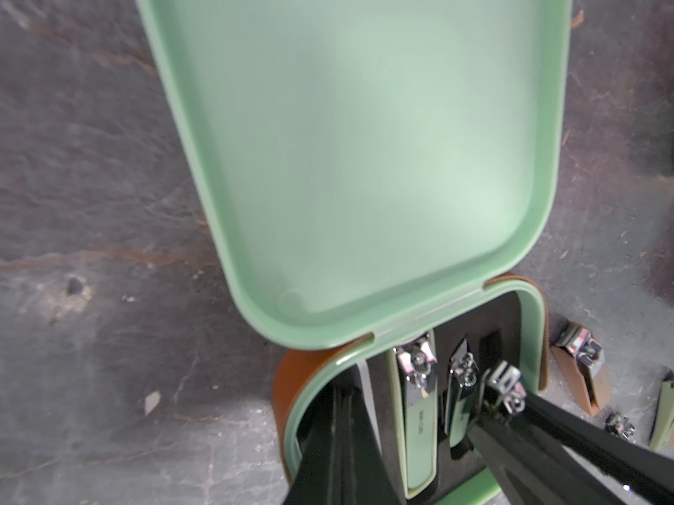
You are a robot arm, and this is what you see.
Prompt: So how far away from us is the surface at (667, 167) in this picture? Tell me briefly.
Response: 15.3 cm.

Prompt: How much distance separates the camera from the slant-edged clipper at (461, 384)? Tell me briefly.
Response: 11.0 cm from the camera.

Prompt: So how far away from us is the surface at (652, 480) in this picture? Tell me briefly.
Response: Its depth is about 8.3 cm.

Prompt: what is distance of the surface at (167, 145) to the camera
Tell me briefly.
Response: 6.8 cm or so.

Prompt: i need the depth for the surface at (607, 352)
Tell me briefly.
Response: 18.6 cm from the camera.

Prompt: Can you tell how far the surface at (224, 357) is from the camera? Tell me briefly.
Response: About 8.8 cm from the camera.

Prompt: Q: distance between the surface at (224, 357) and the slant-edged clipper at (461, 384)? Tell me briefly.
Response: roughly 8.7 cm

